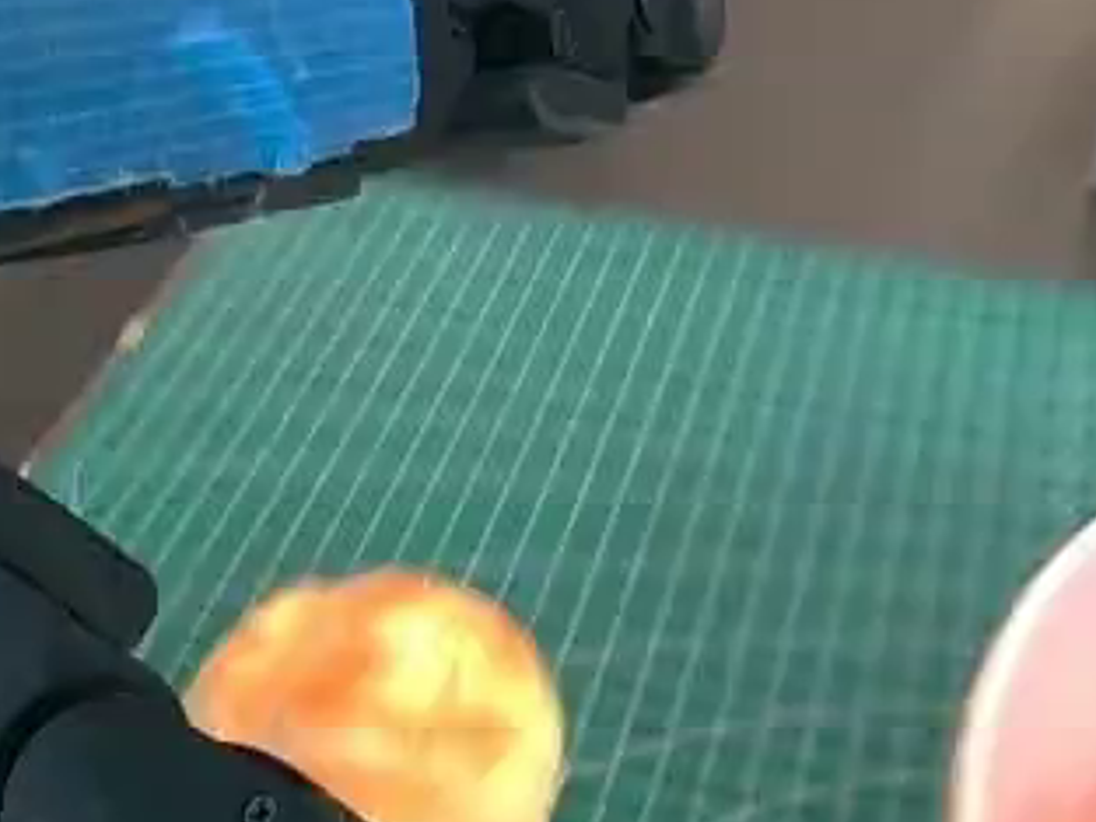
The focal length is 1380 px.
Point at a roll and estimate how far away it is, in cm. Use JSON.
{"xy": [393, 715], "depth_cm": 25.9}
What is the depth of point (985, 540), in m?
0.335
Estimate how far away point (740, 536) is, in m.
0.342
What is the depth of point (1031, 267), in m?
1.420
